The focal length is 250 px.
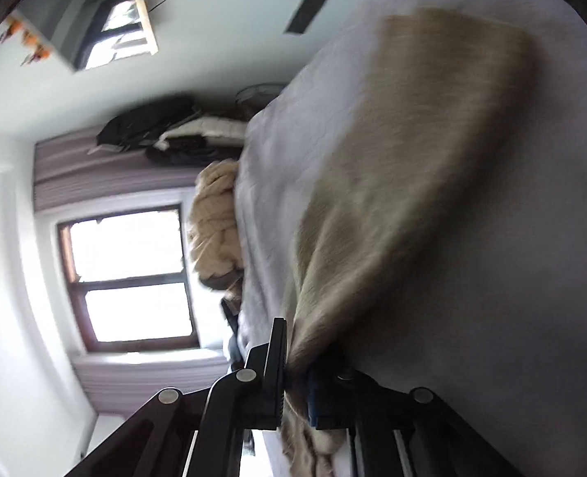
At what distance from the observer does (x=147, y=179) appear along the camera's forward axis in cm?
158.2

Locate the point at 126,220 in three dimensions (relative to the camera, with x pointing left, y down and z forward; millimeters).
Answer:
(1442, -189, 1841)

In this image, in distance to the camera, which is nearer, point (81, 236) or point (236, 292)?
point (236, 292)

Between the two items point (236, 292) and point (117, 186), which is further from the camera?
point (117, 186)

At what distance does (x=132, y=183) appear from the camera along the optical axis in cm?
154.4

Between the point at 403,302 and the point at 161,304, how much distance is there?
234.6cm

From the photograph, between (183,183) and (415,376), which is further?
(183,183)

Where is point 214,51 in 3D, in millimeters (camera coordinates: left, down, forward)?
(394, -962, 974)

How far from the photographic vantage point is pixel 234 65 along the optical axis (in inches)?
45.55

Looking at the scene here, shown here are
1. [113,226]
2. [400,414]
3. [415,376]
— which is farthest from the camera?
[113,226]

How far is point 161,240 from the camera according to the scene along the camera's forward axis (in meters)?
1.958

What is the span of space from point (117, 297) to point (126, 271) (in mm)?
279

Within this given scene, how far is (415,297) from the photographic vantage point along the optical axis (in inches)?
3.76

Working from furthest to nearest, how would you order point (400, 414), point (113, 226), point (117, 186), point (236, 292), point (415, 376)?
point (113, 226) → point (117, 186) → point (236, 292) → point (415, 376) → point (400, 414)

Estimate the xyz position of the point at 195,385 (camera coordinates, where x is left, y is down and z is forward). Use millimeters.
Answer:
(922, 1345, 1911)

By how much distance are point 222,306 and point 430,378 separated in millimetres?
1174

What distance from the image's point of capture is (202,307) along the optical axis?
1963 millimetres

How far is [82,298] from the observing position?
5.729ft

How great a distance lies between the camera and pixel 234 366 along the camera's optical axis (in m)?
0.993

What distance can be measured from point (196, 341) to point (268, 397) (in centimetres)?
241.5

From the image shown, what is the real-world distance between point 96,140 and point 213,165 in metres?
1.509

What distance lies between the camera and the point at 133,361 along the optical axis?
5.713 ft

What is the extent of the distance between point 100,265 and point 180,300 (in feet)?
2.810
